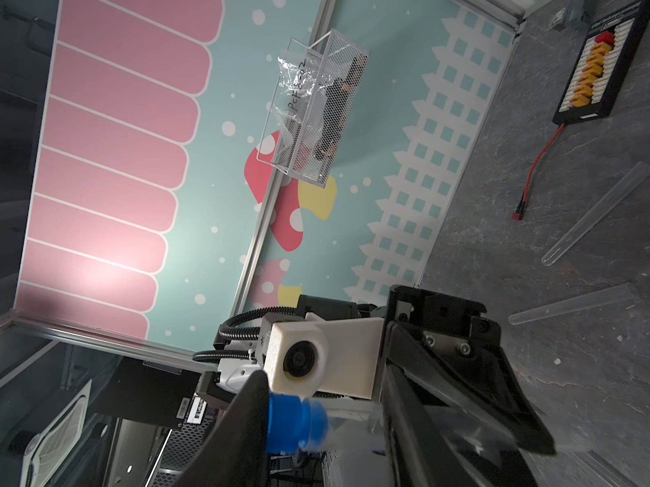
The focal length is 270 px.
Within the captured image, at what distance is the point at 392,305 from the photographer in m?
0.20

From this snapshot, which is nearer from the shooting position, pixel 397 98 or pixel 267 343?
pixel 267 343

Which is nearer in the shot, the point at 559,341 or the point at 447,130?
the point at 559,341

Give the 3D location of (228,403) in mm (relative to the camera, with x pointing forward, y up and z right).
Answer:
(471, -254, -164)

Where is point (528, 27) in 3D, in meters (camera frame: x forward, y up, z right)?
(0.565, 0.424, 0.429)

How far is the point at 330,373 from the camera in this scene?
18.3cm

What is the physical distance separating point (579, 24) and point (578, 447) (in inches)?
22.68

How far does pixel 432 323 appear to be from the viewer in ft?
0.60

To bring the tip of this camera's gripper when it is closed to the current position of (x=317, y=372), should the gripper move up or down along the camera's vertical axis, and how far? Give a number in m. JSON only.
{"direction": "down", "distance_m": 0.025}

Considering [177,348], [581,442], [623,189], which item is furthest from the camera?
[177,348]

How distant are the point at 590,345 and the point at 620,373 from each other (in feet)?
0.12

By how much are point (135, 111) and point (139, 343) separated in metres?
0.54

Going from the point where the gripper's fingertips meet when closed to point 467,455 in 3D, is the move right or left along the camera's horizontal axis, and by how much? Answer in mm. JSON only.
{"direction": "right", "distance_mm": 60}

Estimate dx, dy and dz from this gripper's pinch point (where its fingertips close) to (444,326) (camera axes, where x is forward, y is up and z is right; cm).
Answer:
(8.9, -0.3, 8.0)

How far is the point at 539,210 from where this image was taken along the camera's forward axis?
17.03 inches

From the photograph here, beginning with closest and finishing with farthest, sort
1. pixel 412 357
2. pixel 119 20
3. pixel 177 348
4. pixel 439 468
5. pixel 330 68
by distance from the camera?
pixel 439 468, pixel 412 357, pixel 330 68, pixel 119 20, pixel 177 348

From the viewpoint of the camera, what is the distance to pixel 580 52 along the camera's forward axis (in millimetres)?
414

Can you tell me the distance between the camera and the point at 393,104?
66.1 cm

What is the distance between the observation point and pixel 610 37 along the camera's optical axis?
0.38m

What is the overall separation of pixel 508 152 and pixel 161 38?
29.50 inches

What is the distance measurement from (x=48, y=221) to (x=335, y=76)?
2.378ft

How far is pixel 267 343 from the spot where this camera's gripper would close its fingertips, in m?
0.09

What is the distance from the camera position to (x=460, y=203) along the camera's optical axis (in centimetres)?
62.9

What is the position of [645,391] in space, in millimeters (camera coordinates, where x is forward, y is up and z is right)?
(274, -135, 315)

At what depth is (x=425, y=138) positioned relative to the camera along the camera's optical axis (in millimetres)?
690

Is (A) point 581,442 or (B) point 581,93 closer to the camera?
(A) point 581,442

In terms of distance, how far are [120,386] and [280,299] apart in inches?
20.35
